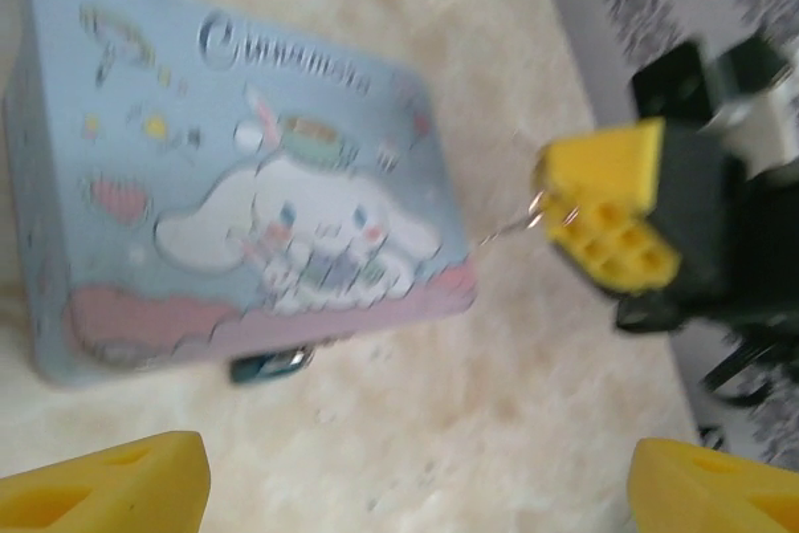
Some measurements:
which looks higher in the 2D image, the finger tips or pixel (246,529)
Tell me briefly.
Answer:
In the 2D image, the finger tips appear higher than pixel (246,529).
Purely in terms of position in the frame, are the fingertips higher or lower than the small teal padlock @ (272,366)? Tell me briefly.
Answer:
In the frame, the fingertips appear lower than the small teal padlock @ (272,366).
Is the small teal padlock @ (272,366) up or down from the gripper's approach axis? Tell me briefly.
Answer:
Move down.
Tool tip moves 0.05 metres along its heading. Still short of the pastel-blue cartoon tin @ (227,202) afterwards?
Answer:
yes
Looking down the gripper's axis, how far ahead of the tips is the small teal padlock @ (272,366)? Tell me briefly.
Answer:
Looks like 0.111 metres.
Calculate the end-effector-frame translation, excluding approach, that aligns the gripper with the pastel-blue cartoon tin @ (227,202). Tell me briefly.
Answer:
Correction is 0.065 metres to the left and 0.016 metres up.
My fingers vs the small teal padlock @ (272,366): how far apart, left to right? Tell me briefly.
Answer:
I'd say 0.062 metres to the left.
